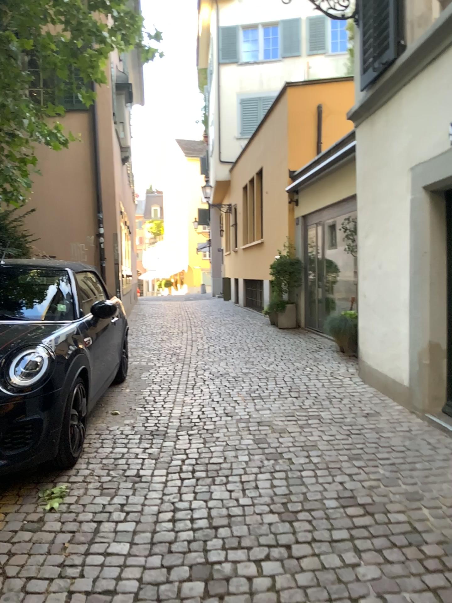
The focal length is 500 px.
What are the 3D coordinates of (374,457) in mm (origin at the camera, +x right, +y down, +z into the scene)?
(1013, 1099, 3387)

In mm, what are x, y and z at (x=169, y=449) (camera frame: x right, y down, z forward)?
(-409, 1142, 3678)

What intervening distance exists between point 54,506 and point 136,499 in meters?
0.46

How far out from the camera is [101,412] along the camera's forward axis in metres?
4.55

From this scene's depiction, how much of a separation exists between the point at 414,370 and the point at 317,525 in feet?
6.71

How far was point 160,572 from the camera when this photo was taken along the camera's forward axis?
86.9 inches

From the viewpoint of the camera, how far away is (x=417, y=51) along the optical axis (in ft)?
12.6

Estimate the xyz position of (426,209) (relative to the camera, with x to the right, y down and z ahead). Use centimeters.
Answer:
(162, -69, 402)

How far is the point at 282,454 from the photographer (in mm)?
3500

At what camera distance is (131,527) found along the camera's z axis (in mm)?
2588

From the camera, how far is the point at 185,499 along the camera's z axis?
290 cm

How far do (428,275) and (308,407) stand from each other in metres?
1.59

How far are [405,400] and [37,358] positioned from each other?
10.1 feet

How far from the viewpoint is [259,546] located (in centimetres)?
237

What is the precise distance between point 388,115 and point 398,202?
87cm

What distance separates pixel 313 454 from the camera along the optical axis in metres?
3.48

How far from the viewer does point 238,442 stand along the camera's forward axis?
3.78 meters

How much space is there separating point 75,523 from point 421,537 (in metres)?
1.74
